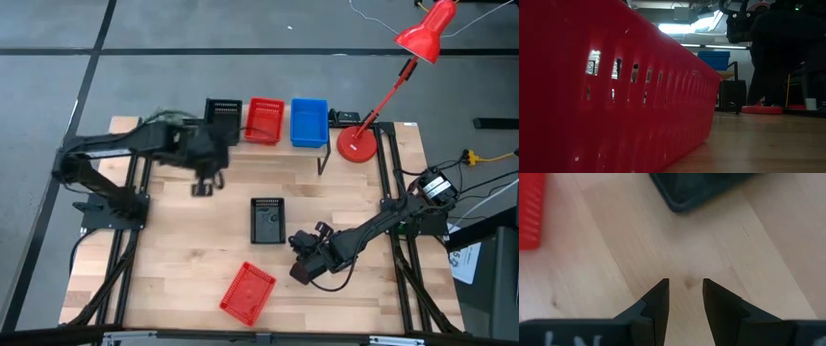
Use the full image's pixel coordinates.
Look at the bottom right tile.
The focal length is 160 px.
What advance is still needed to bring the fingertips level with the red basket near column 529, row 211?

~3.9 centimetres

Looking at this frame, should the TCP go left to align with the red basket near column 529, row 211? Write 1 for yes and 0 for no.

1

